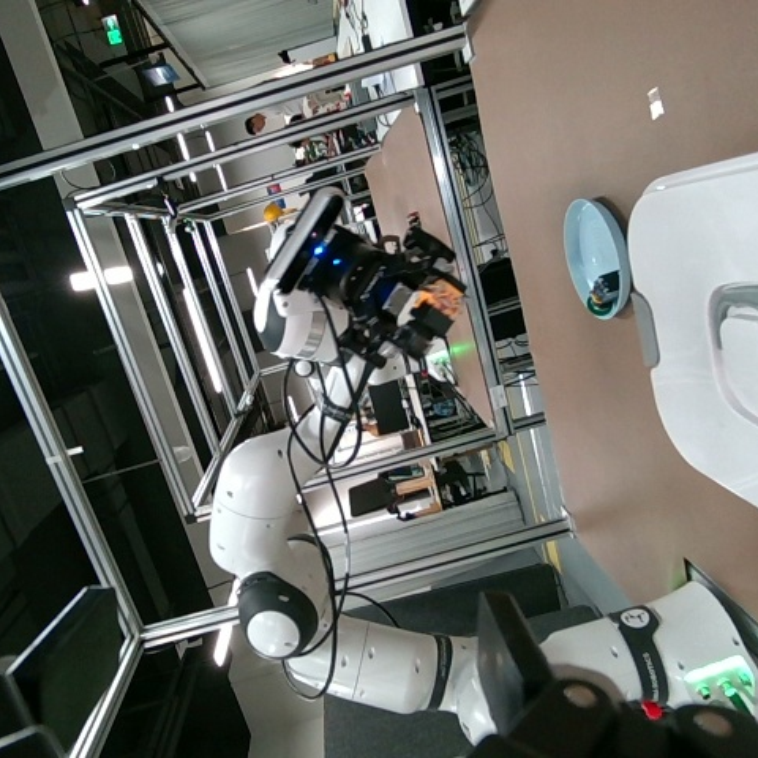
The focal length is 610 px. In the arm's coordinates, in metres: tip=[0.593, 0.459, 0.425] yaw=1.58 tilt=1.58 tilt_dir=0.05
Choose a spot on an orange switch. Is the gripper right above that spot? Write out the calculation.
Orange switch: pixel (430, 296)
Where the gripper would land: right of the image
Offset right in the image ≈ -0.043 m
Offset up in the image ≈ -0.428 m
Image right, in the arm's axes = (cos(yaw), sin(yaw)) = (cos(1.58), sin(1.58)) = (-0.009, 1.000)
Image up, in the arm's axes = (-sin(yaw), cos(yaw)) = (-1.000, -0.009)
Move = offset right * image right + offset up * image up = -0.043 * (-0.009, 1.000) + (-0.428) * (-1.000, -0.009) = (0.428, -0.039) m
New position = tip + move = (0.593, 0.459) + (0.428, -0.039) = (1.021, 0.420) m
Length of the move = sqrt(0.428^2 + (-0.039)^2) = 0.430 m
Lined up (within 0.02 m)? 0.430 >= 0.02, so no
